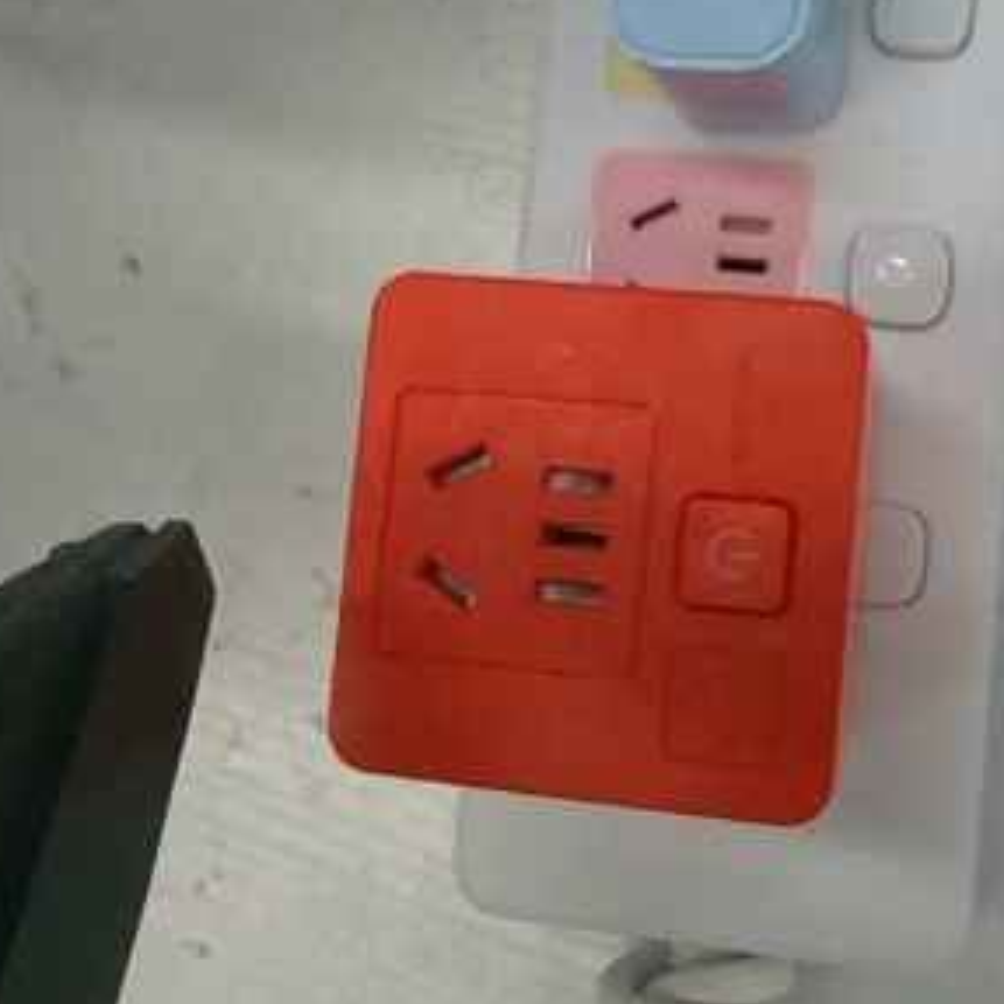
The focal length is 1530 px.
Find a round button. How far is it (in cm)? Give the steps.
Position in the image: (725, 554)
Edge pixels: (680, 556), (792, 556)
Span in the image = 792 - 680 = 112 px
Actual span ~ 1.2 cm
Depth = focal length * actual span / span in the image = 1530 * 1.2 / 112 = 16.4 cm
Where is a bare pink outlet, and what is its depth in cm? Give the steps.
Position in the image: (704, 218)
Edge pixels: (591, 212), (808, 227)
Span in the image = sqrt((808 - 591)**2 + (227 - 212)**2) = 218 px
Actual span ~ 3.4 cm
Depth = focal length * actual span / span in the image = 1530 * 3.4 / 218 = 23.9 cm
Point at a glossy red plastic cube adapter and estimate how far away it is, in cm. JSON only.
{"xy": [599, 547], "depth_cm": 17.3}
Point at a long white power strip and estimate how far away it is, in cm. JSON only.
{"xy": [967, 232], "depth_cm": 23.0}
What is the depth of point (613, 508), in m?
0.17
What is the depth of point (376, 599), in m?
0.18
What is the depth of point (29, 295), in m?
0.28
